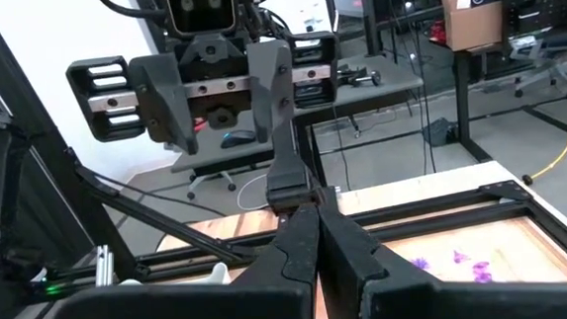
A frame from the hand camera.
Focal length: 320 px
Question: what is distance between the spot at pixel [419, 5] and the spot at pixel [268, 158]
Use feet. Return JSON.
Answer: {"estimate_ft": 9.5}

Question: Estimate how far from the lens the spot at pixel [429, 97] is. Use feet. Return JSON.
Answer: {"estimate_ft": 10.7}

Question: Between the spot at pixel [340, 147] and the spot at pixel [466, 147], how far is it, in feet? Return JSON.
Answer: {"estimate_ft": 3.3}

